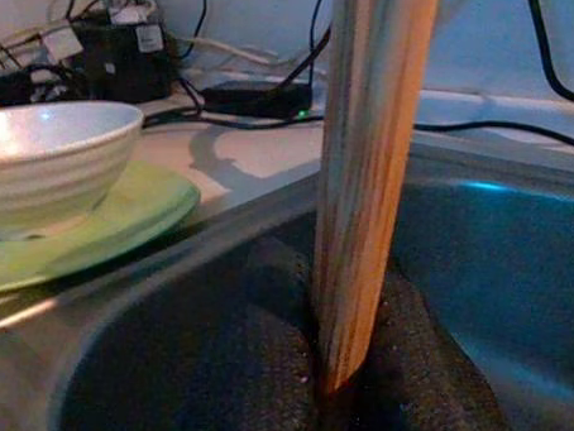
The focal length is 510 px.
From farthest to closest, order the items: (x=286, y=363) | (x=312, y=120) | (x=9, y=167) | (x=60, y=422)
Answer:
1. (x=312, y=120)
2. (x=9, y=167)
3. (x=60, y=422)
4. (x=286, y=363)

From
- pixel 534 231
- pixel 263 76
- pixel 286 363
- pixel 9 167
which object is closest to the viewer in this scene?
pixel 286 363

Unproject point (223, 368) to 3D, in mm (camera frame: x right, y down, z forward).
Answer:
(-8, 19, 62)

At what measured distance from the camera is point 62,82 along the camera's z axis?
26.84 inches

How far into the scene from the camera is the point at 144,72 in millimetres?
718

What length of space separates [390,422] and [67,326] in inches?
8.85

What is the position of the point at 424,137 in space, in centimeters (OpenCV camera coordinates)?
(12.9, -7.4, 48.1)

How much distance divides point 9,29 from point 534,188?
0.782 m

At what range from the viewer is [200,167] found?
0.460 m

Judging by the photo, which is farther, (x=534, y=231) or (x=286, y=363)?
(x=534, y=231)

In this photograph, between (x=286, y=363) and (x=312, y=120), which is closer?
(x=286, y=363)

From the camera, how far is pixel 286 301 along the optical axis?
71 mm

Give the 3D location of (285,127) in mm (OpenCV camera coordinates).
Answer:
(-2, -96, 557)

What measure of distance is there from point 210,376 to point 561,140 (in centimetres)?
43.2

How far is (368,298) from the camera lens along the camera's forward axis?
0.210 feet

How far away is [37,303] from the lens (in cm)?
26.1

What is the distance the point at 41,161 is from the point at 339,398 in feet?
0.813

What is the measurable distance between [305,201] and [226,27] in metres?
0.382

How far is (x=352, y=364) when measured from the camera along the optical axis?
68 millimetres

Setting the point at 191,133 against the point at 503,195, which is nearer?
the point at 503,195

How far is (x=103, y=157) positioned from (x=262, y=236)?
0.114 metres

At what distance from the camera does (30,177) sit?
0.275 meters

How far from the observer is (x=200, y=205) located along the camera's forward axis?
37.6cm
